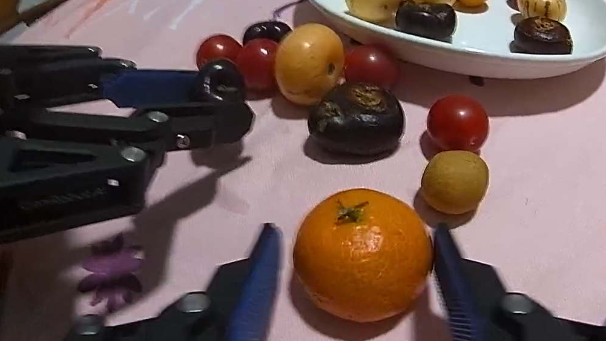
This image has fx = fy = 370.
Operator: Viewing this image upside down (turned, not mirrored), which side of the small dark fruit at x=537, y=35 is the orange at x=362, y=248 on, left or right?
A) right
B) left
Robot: A) right
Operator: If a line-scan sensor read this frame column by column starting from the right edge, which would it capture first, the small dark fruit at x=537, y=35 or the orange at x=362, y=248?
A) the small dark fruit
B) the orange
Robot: A) the small dark fruit
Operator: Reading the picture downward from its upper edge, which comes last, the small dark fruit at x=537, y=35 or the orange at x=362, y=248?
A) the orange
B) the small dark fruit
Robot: A) the orange
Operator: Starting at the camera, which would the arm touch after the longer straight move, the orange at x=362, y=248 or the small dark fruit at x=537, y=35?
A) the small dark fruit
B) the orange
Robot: A) the small dark fruit
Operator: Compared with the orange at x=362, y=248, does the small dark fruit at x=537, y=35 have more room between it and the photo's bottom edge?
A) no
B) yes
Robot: B) yes
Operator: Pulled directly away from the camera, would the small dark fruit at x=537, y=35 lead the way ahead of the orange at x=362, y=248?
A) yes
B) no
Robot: A) yes
